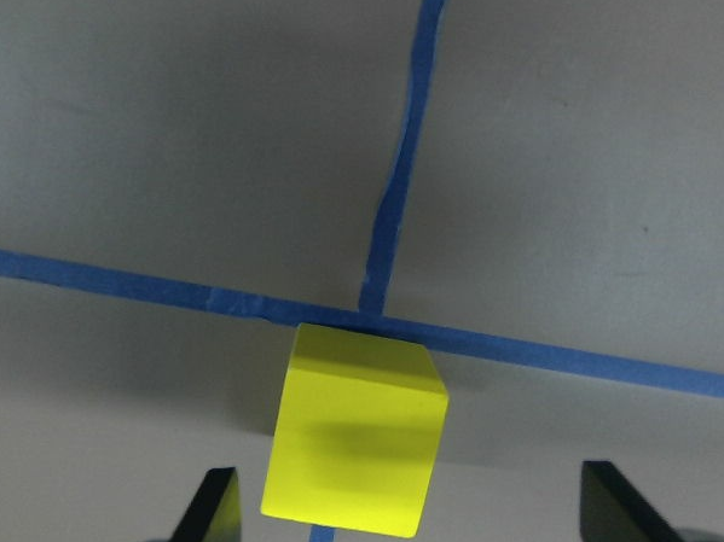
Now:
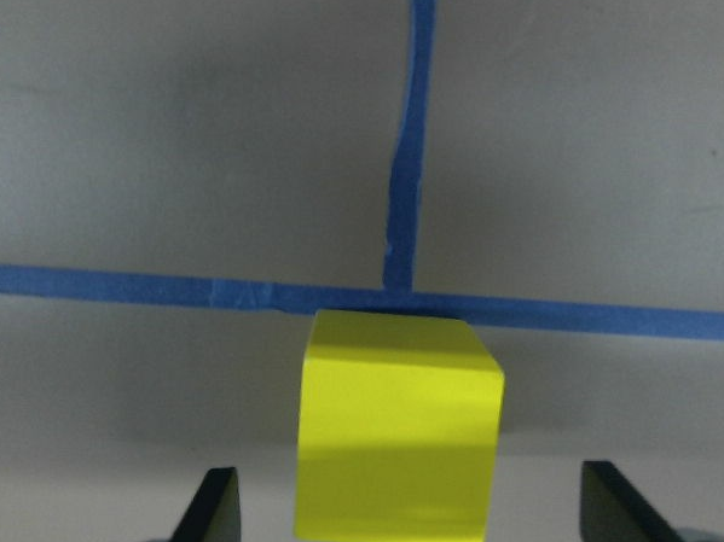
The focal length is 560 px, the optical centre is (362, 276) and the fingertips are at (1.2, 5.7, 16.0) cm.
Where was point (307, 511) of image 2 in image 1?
[274, 493]
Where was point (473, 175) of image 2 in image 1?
[446, 224]
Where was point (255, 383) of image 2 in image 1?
[238, 379]
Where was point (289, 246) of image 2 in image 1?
[281, 267]
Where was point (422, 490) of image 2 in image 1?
[372, 484]
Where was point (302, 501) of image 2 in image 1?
[271, 485]
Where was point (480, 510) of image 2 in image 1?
[417, 504]
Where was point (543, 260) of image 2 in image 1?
[496, 301]
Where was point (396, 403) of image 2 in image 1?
[359, 412]
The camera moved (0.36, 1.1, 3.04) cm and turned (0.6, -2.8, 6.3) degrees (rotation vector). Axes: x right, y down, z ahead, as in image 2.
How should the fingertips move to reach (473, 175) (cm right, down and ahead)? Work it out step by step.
In image 1: (446, 224)
Lens distortion: small
With the camera's turn undone = (446, 224) rotated by (-0.6, 2.8, -6.3) degrees = (468, 219)
Parallax in y = 219 − 175 = 44 px
Pixels from centre = 219 − 276 = -57 px
Depth = (focal length × move down − pixels from centre × move ahead) / parallax = (560 × 1.1 − (-57) × 3.04) / 44 = (616 − (-173.28)) / 44 = 789.28 / 44 = 17.9 cm
Right of the camera = (x − centre x) × depth / focal length = (473 − 362) × 17.9 / 560 = 3.5 cm
Down from the camera = (y − centre y) × depth / focal length = (175 − 276) × 17.9 / 560 = -3.2 cm
Offset = (right, down, depth) − fingertips = (3.5, -3.2, 17.9) − (1.2, 5.7, 16.0) = (2.3, -8.9, 1.9) cm
Between the fingers? no
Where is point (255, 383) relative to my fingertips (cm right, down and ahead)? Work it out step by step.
In image 1: (238, 379)
Lens distortion: small
With the camera's turn undone = (238, 379) rotated by (-0.6, 2.8, -6.3) degrees = (278, 396)
Parallax in x = 278 − 255 = 23 px
Pixels from centre = 278 − 362 = -84 px
Depth = (focal length × move right − pixels from centre × move ahead) / parallax = (560 × 0.36 − (-84) × 3.04) / 23 = (201.6 − (-255.36)) / 23 = 456.96 / 23 = 19.9 cm
Right of the camera = (x − centre x) × depth / focal length = (255 − 362) × 19.9 / 560 = -3.8 cm
Down from the camera = (y − centre y) × depth / focal length = (383 − 276) × 19.9 / 560 = 3.8 cm
Offset = (right, down, depth) − fingertips = (-3.8, 3.8, 19.9) − (1.2, 5.7, 16.0) = (-5.0, -1.9, 3.9) cm
Between the fingers? no
